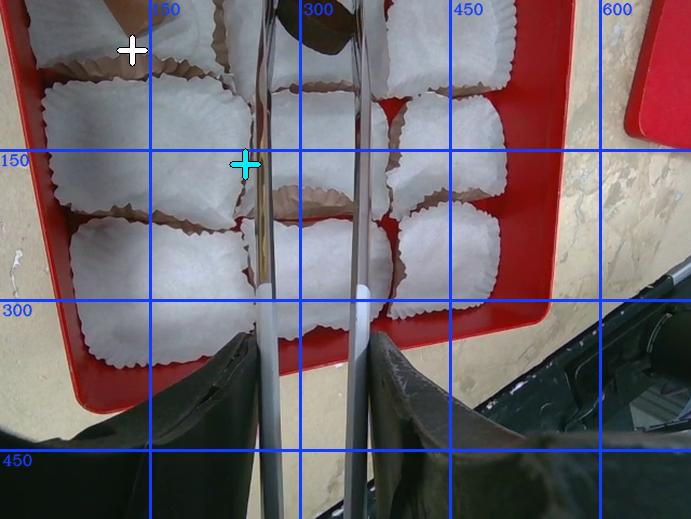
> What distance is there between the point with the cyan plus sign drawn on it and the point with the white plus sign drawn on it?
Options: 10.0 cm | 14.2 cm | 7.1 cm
7.1 cm
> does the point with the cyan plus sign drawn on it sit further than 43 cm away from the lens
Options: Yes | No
No
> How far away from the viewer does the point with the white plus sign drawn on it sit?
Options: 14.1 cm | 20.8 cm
20.8 cm
